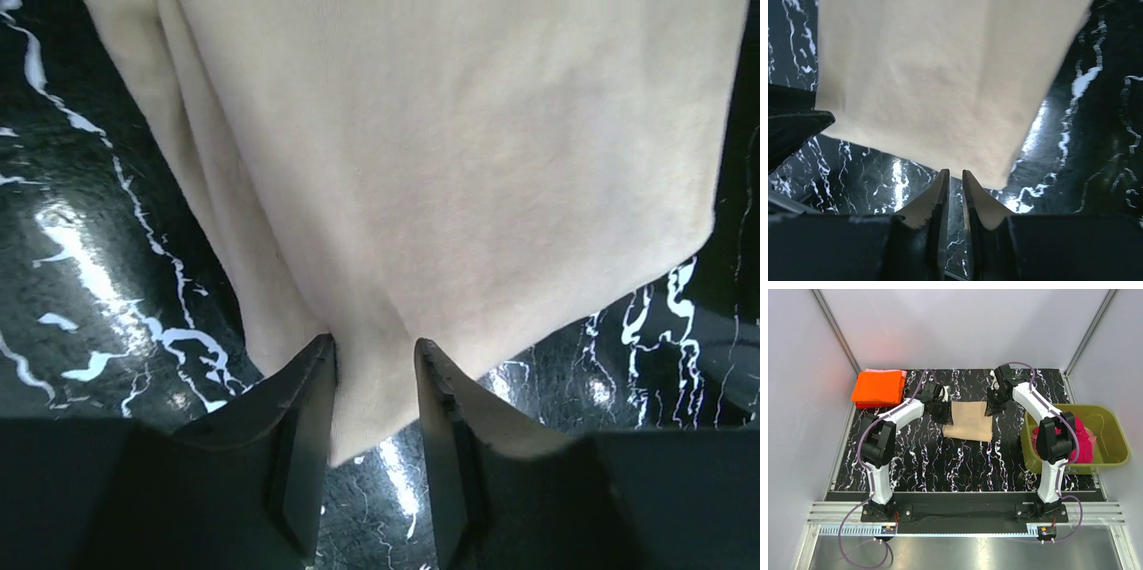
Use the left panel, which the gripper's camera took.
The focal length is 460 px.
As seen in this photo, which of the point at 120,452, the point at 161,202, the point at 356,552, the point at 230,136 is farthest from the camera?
the point at 356,552

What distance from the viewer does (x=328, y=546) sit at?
25.4 cm

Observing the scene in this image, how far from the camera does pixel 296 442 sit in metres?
0.092

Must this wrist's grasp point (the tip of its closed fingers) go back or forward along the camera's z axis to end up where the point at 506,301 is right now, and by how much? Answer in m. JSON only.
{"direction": "forward", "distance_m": 0.024}

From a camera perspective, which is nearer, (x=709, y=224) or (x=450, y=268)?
(x=450, y=268)

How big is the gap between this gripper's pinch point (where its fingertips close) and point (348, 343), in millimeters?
10

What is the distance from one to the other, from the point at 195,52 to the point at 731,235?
0.329 meters

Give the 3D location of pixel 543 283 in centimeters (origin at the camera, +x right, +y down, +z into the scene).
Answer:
(6.2, -0.2, 17.9)

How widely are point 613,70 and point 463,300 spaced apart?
0.346 ft

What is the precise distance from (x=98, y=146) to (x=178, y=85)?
3.8 centimetres

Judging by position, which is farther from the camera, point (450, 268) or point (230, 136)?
point (450, 268)

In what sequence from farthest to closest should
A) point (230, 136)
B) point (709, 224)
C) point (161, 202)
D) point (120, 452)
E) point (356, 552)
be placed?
point (356, 552) > point (709, 224) > point (161, 202) > point (230, 136) > point (120, 452)

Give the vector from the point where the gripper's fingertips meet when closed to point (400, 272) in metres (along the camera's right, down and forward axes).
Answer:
(0.008, -0.025, 0.010)

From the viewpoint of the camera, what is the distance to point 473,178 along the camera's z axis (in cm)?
16.4

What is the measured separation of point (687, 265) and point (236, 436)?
310 millimetres

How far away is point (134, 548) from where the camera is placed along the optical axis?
40mm

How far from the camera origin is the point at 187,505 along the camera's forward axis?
5.1 centimetres

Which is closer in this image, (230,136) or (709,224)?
(230,136)

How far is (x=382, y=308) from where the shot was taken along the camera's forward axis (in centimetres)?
15.8

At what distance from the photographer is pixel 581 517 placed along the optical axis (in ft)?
0.135

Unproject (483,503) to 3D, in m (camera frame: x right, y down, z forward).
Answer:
(0.014, 0.030, 0.065)

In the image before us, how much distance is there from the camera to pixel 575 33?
0.534 feet

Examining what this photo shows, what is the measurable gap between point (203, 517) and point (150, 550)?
1.2cm

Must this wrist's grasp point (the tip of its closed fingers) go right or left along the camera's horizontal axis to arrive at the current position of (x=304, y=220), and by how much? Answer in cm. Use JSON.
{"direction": "left", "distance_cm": 2.2}

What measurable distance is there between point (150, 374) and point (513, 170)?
158 mm

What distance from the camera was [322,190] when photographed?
142mm

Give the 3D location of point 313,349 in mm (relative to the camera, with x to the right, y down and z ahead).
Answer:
(-19, 17, 130)
